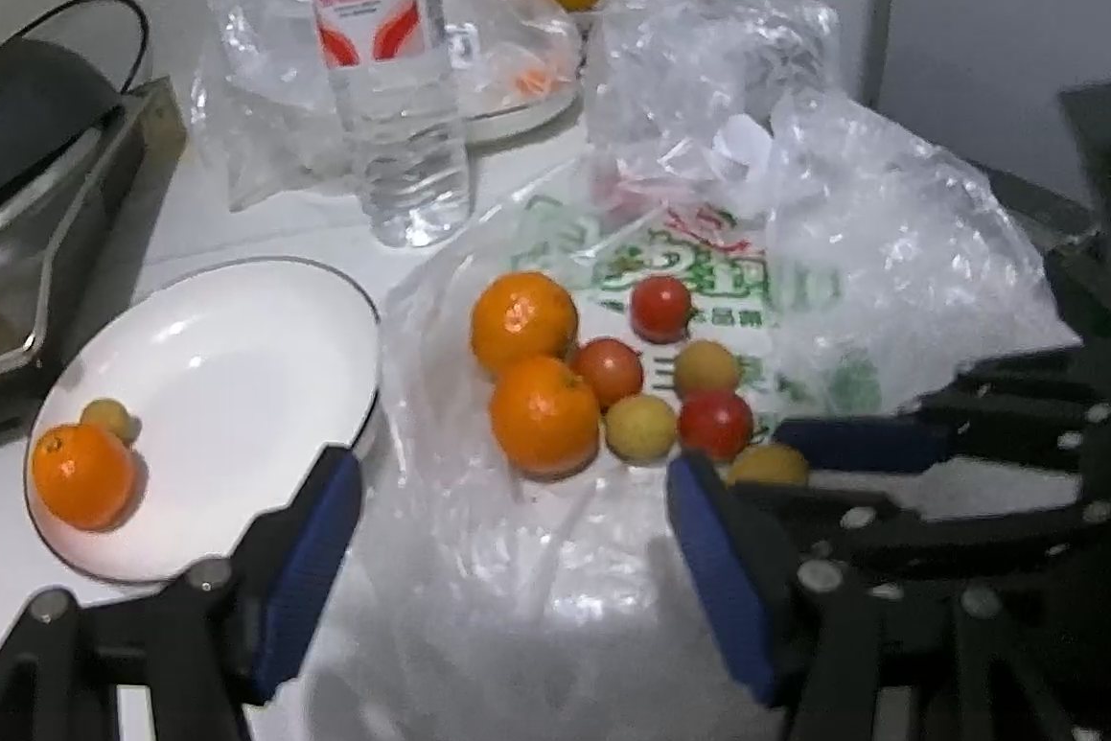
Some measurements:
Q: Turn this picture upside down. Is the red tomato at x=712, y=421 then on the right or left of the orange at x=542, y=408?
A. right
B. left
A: B
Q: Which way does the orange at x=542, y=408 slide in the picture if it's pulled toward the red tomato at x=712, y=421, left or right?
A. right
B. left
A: A
